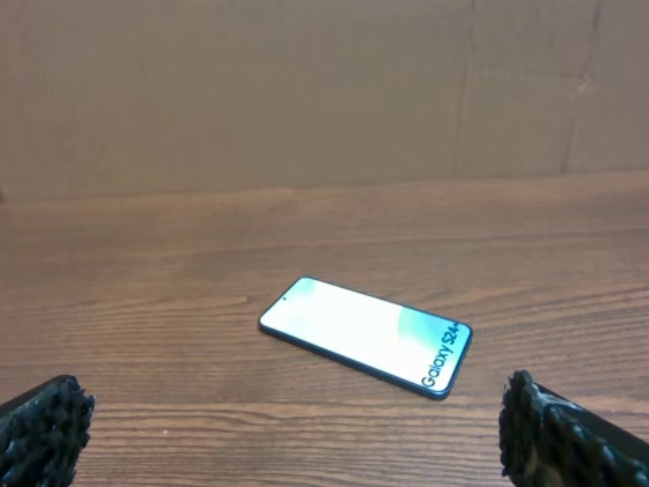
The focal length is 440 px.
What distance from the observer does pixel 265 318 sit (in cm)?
36.5

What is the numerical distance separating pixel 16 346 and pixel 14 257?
0.19m

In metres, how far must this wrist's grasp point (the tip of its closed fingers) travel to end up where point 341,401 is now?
0.22

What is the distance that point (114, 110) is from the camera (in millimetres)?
576

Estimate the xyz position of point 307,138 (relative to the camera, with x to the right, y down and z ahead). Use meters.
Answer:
(-0.024, -0.142, 0.595)

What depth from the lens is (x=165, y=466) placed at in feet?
0.86

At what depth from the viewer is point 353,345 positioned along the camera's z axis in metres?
0.33

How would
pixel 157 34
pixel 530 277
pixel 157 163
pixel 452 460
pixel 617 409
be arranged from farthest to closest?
pixel 157 163 → pixel 157 34 → pixel 530 277 → pixel 617 409 → pixel 452 460

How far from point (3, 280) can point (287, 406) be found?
366 mm

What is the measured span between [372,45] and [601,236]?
333mm

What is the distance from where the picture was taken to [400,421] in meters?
0.28

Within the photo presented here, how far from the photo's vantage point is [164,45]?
536 millimetres

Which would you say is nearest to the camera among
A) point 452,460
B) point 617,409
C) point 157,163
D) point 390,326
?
point 452,460

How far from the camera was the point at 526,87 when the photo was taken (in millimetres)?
564

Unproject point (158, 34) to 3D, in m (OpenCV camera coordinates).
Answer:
(-0.205, -0.258, 0.530)

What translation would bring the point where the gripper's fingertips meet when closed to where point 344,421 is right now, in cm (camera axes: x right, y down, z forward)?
(1.9, 8.1, 19.0)

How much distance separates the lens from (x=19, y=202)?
2.101ft

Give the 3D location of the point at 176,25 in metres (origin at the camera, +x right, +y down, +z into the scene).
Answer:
(-0.181, -0.267, 0.525)

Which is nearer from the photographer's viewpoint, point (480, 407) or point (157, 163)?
point (480, 407)

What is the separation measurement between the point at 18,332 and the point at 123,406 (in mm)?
158

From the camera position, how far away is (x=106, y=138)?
1.952 feet

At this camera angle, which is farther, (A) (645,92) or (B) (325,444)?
(A) (645,92)

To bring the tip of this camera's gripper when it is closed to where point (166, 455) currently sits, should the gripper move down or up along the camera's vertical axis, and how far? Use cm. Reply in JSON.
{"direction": "down", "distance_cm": 9.9}

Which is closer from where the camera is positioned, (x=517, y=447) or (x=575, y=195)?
(x=517, y=447)

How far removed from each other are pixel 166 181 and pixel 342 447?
481 millimetres

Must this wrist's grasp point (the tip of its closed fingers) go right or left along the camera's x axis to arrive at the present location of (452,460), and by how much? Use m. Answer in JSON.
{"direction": "right", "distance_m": 0.081}

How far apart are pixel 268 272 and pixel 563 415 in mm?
373
